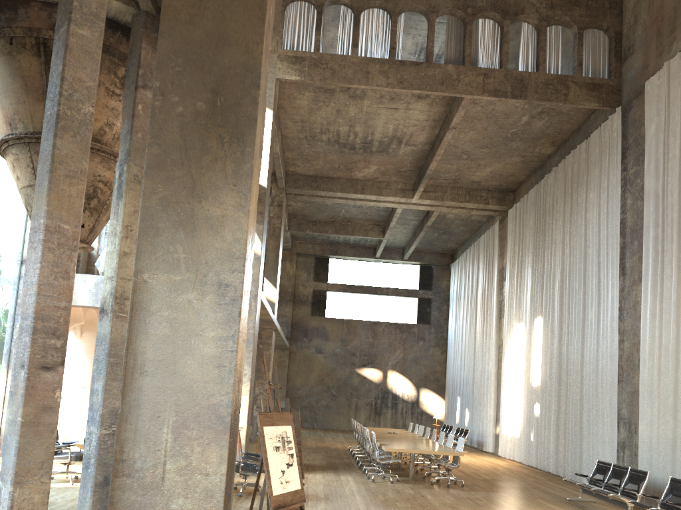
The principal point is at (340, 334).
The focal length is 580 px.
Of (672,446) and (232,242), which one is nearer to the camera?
(232,242)

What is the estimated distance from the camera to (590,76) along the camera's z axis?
45.9 ft

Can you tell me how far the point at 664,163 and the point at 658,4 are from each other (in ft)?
12.4

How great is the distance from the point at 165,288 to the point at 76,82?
1.99 m

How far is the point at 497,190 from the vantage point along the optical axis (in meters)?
20.7

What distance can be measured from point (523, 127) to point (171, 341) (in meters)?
13.5

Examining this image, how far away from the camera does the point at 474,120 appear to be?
51.7 feet

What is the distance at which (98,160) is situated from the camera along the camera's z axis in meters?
8.08

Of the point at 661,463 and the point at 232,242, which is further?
the point at 661,463

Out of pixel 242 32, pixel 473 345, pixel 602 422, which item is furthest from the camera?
pixel 473 345

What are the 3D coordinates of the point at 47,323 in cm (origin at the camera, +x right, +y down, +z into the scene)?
(-252, -9, 502)

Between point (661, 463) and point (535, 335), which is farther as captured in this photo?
point (535, 335)

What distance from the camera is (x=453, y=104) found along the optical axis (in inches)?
580

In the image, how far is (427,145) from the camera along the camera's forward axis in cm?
1752

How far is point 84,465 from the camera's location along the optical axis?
22.2 feet

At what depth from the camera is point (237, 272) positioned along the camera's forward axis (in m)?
5.82

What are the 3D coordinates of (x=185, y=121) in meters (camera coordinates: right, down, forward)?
(-1.58, -2.16, 5.96)

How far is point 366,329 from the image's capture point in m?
29.7

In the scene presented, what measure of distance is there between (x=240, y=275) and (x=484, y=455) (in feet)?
54.6

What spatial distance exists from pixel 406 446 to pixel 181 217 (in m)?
8.08

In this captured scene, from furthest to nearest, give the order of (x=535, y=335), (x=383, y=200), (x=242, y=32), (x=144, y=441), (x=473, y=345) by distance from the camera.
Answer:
(x=473, y=345) → (x=383, y=200) → (x=535, y=335) → (x=242, y=32) → (x=144, y=441)

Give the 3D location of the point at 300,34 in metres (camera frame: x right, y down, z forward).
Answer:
(-0.94, -7.03, 13.69)

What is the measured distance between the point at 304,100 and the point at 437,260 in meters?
15.9
